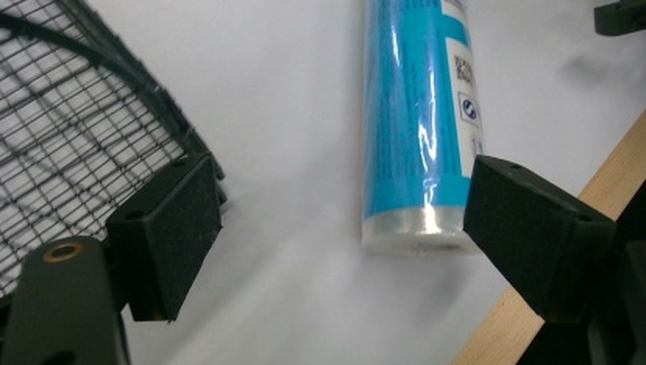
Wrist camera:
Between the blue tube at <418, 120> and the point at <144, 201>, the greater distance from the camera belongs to the blue tube at <418, 120>.
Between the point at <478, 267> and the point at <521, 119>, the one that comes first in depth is the point at <478, 267>.
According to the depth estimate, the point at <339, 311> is 17.6 centimeters from the camera.
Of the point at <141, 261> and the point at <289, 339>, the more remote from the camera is the point at <289, 339>.
